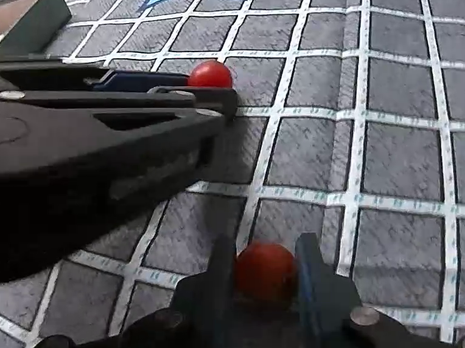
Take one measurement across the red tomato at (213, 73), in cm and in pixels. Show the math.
True size: about 1.9 cm
Edge pixels: (190, 72), (231, 74)
Apparent size = sqrt((231 - 190)^2 + (74 - 72)^2) = 41 px
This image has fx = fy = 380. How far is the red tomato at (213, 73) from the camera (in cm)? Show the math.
Depth = focal length * true size / apparent size = 380 * 1.9 / 41 = 17.6 cm
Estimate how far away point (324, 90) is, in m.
0.177
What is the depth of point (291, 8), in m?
0.224
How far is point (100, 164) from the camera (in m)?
0.061
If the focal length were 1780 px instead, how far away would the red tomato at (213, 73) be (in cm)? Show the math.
Depth = focal length * true size / apparent size = 1780 * 1.9 / 41 = 82.5 cm
